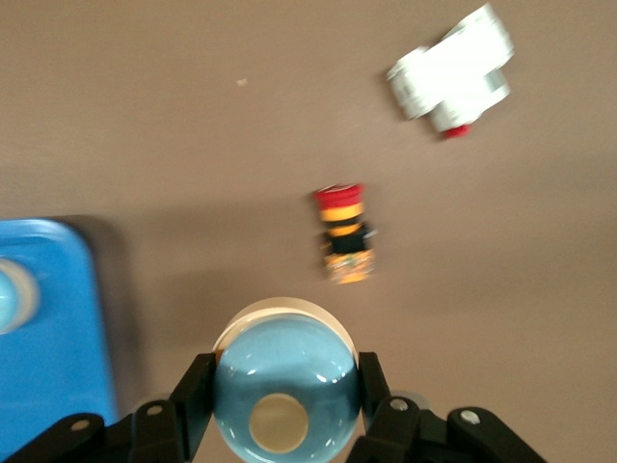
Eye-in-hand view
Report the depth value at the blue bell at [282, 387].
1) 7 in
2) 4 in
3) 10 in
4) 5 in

4

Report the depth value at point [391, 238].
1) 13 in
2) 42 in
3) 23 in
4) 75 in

1

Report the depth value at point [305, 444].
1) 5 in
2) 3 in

1

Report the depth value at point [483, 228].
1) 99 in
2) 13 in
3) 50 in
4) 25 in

2

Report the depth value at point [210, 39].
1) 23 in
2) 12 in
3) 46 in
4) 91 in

2

